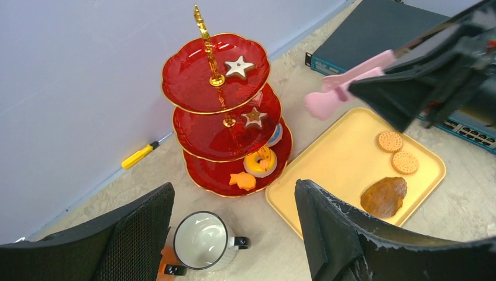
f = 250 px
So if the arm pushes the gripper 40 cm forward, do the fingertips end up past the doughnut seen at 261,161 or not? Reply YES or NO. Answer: YES
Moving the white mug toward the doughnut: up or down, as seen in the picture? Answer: Up
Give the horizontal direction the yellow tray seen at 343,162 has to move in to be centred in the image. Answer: Left
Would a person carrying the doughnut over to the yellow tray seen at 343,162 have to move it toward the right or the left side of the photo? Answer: Right
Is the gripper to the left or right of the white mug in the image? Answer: Right
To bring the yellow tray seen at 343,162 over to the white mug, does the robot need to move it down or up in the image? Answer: Down
